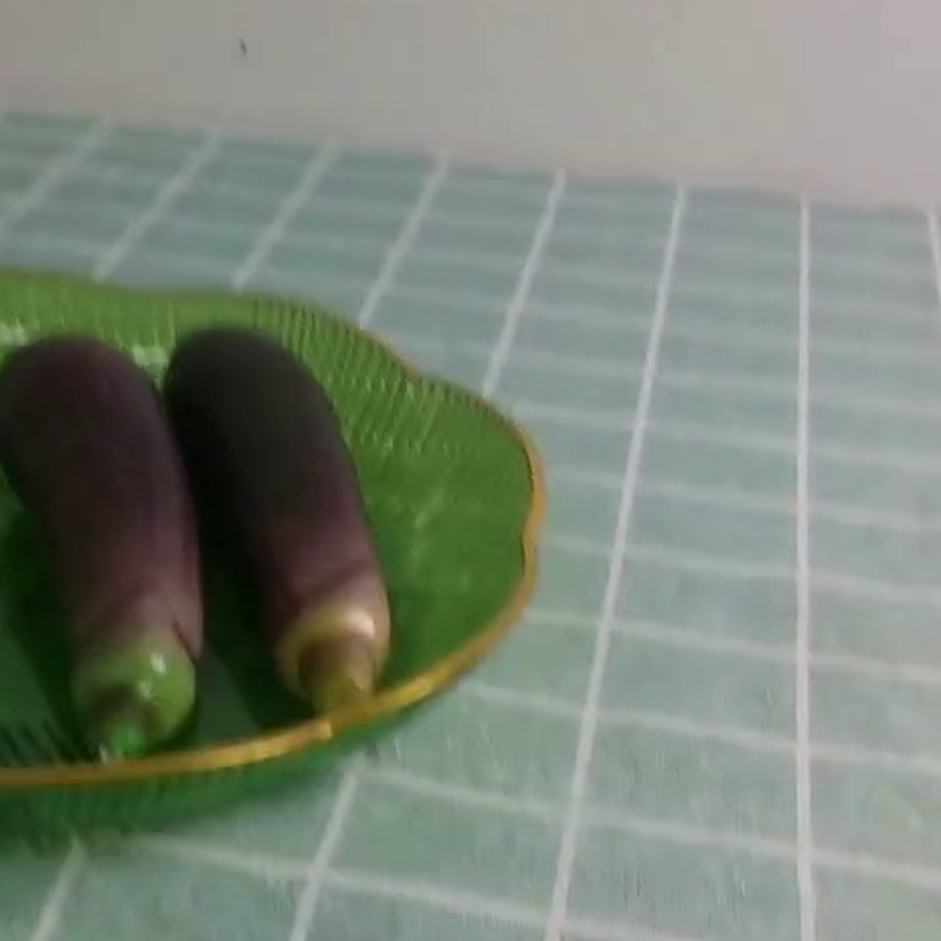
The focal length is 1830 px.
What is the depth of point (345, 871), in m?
0.375
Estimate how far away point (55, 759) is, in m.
0.399
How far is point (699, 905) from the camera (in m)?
0.372
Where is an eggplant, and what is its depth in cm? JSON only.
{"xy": [92, 462], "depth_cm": 43.9}
